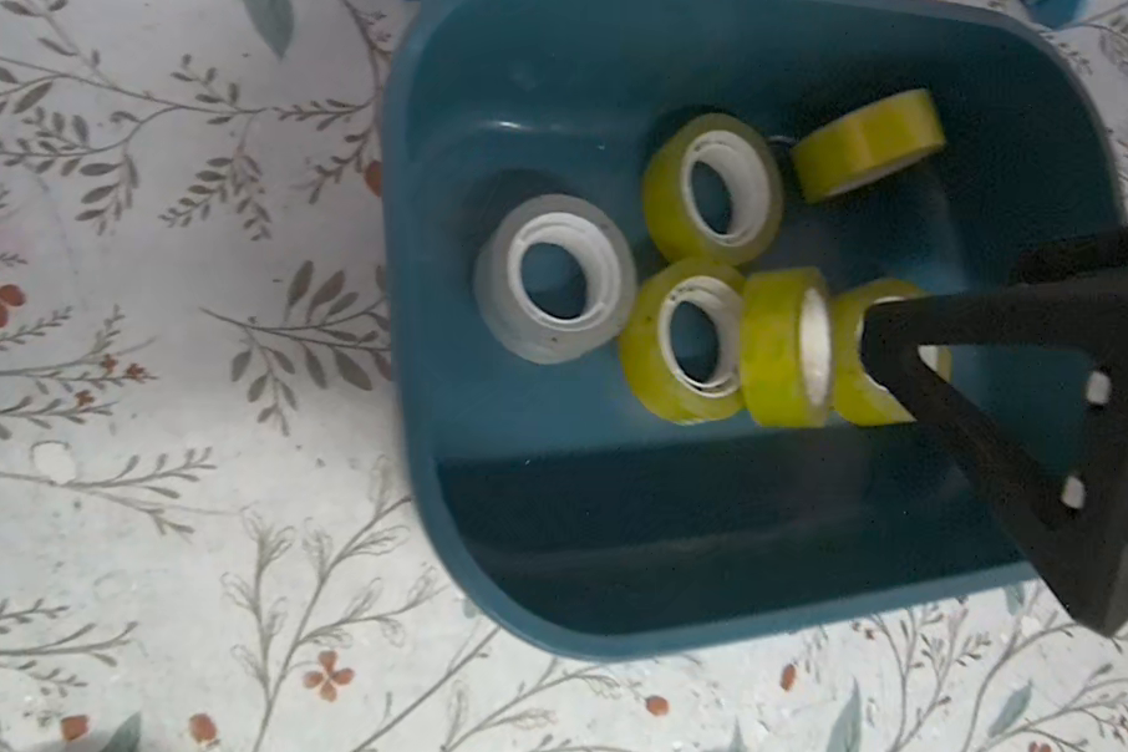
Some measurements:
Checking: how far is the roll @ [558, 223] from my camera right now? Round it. ~10 inches
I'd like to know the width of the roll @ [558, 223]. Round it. ~2 inches
